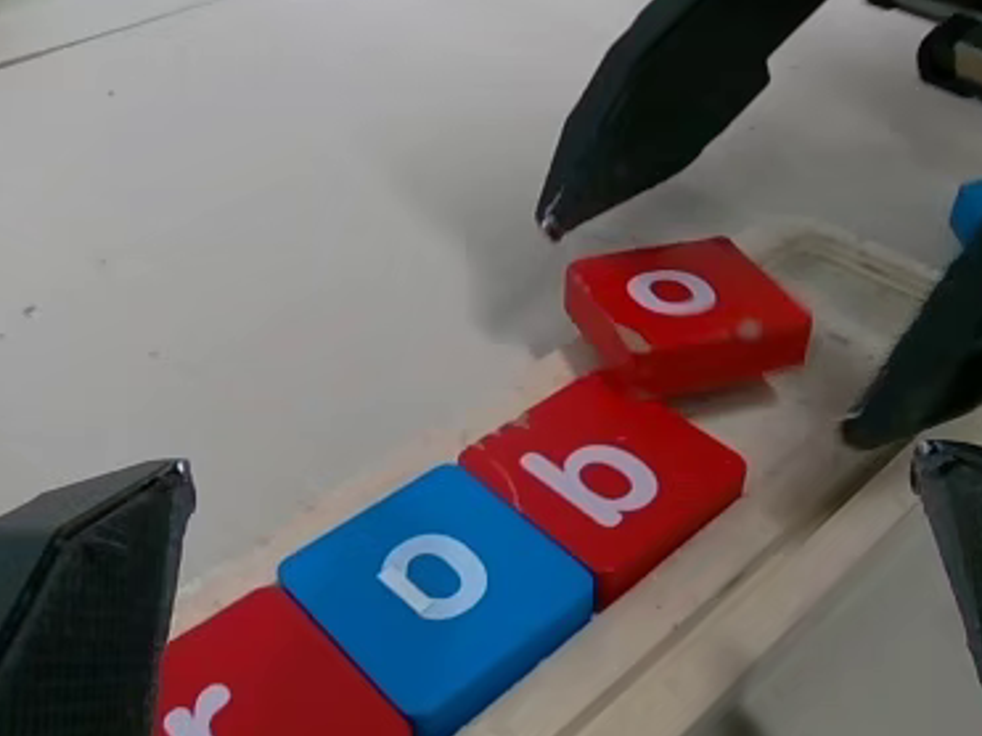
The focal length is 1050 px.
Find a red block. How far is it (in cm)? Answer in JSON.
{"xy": [610, 469], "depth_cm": 15.1}
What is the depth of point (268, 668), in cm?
12.7
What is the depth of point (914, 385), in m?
0.133
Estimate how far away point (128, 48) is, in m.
0.284
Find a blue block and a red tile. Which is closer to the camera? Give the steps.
Blue block: at (440, 589), depth ≈ 13.6 cm
Red tile: at (681, 316), depth ≈ 16.5 cm
Comparison: 13.6 < 16.5
Closer to the camera: blue block
